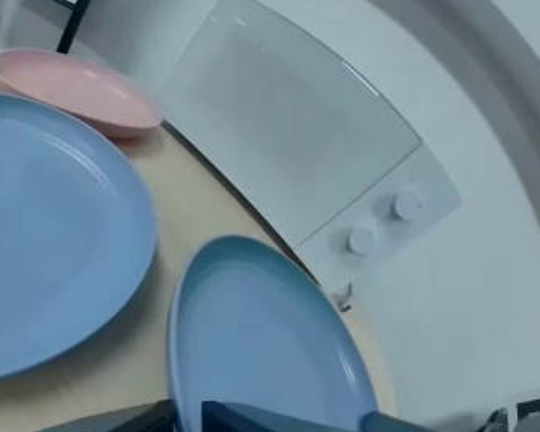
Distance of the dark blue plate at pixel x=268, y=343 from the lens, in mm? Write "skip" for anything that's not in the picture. 182 mm
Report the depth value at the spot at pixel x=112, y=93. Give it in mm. 354 mm
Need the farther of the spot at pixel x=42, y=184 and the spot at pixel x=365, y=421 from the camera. the spot at pixel x=365, y=421
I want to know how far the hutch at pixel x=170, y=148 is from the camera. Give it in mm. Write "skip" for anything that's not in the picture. skip
